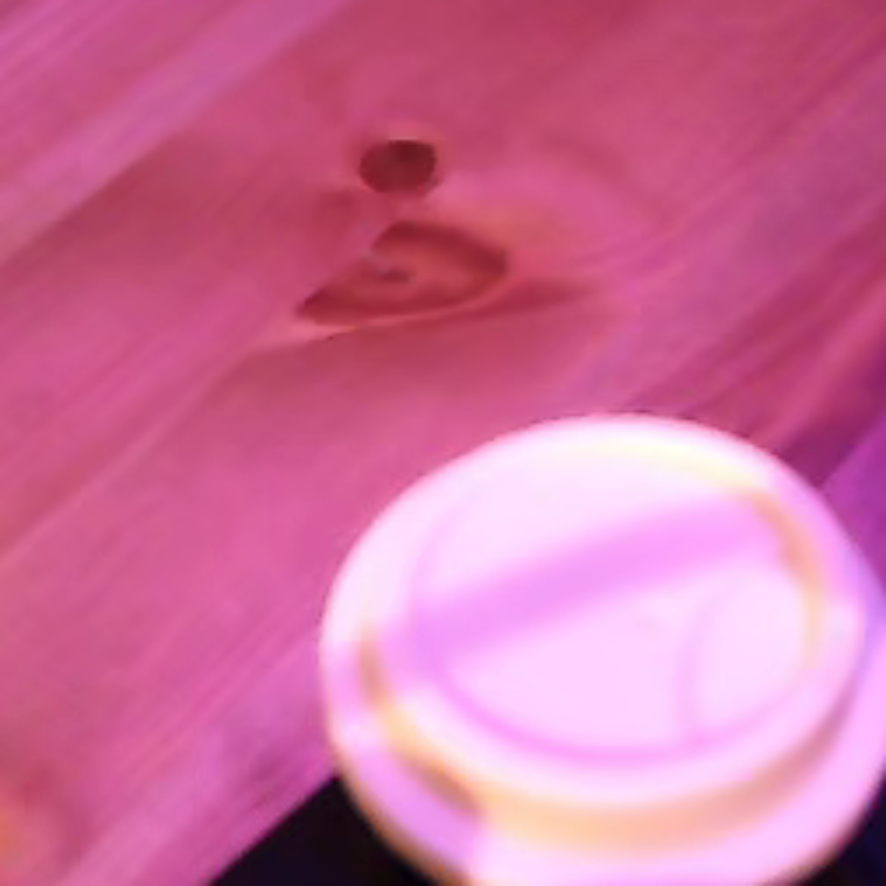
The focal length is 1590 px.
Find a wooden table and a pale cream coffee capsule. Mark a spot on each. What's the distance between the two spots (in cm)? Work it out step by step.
Wooden table: pixel (215, 113), depth ≈ 30.8 cm
Pale cream coffee capsule: pixel (614, 663), depth ≈ 8.6 cm
Offset in the image plane ≈ 9.4 cm
Depth offset = 30.8 − 8.6 = 22.2 cm
Straight-line distance = √(offset in the image plane² + depth offset²) = √(9.4² + 22.2²) = 24.1 cm
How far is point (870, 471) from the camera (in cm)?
27.1
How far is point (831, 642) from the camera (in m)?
0.087
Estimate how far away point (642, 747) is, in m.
0.083
